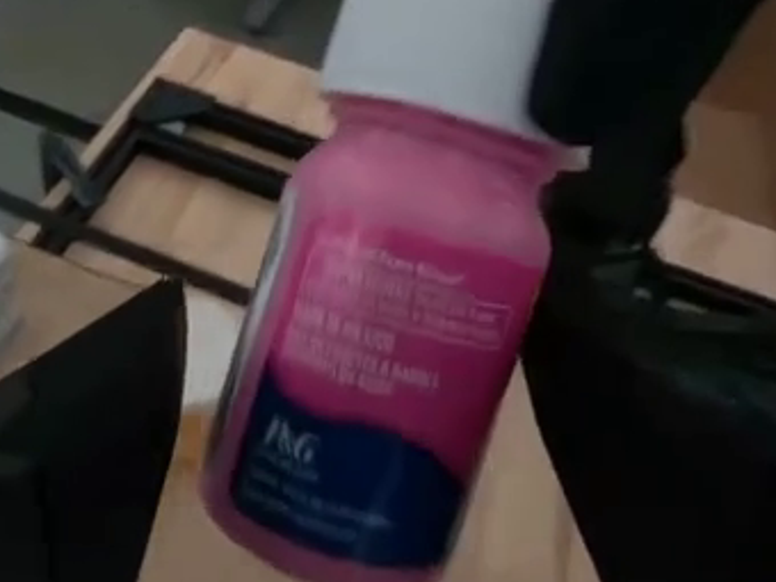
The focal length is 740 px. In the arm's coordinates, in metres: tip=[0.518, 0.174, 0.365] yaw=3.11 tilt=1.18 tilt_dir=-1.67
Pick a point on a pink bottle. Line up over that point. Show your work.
Pink bottle: pixel (411, 245)
Going straight down, the gripper lands at: (365, 322)
Error right in the picture ~ 0.000 m
Error up in the picture ~ -0.007 m (measured in the arm's xy plane; from this camera angle, the point appears above the landing spot)
Picture right, in the arm's axes = (cos(yaw), sin(yaw)) = (cos(3.11), sin(3.11)) = (-1.000, 0.032)
Picture up, in the arm's axes = (-sin(yaw), cos(yaw)) = (-0.032, -1.000)
Move = error right * picture right + error up * picture up = 0.000 * (-1.000, 0.032) + (-0.007) * (-0.032, -1.000) = (0.000, 0.007) m
New position = tip + move = (0.518, 0.174) + (0.000, 0.007) = (0.518, 0.181) m
Length of the move = sqrt(0.000**2 + 0.007**2) = 0.007 m
Lined up to begin with (within 0.02 m)? 0.007 < 0.02, so yes
